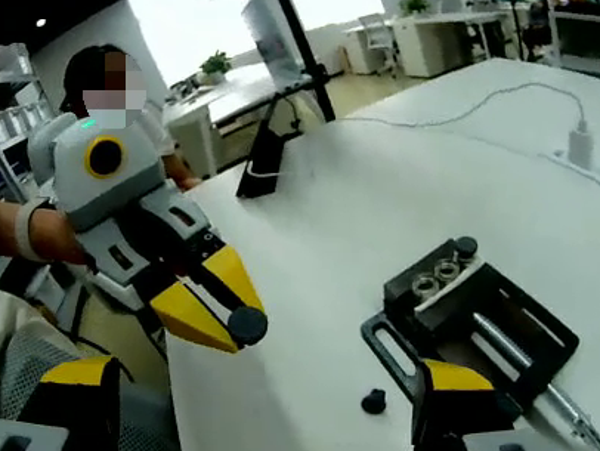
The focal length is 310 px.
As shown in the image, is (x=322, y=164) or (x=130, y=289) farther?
(x=322, y=164)

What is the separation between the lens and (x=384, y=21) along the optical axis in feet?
11.142

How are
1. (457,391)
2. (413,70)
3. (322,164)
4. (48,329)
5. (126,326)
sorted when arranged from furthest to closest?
(413,70)
(126,326)
(322,164)
(48,329)
(457,391)

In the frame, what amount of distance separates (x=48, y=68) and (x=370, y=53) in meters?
4.538

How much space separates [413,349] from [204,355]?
199mm

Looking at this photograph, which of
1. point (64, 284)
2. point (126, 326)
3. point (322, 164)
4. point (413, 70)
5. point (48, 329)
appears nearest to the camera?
point (48, 329)

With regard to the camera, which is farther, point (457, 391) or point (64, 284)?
point (64, 284)

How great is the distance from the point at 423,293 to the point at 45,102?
3998 millimetres

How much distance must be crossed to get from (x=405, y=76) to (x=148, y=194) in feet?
13.911

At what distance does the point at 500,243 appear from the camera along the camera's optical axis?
0.286m

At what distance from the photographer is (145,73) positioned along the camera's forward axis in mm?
3390

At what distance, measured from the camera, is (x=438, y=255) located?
0.250 metres

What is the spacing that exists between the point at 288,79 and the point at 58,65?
14.036 ft

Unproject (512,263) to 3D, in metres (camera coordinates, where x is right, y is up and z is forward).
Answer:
(0.214, -0.039, 0.260)

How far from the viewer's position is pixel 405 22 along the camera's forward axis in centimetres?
286.8

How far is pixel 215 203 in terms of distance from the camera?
0.568m

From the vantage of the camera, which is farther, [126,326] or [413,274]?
[126,326]

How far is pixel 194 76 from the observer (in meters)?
3.372

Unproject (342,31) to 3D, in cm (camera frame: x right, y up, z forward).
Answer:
(69.2, 275.7, 387.1)

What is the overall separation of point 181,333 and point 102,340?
176.4 centimetres

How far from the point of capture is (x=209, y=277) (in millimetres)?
163

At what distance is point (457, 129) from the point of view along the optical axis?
510 millimetres

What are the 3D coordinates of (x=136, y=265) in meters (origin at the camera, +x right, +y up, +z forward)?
(-0.091, -0.023, 0.159)
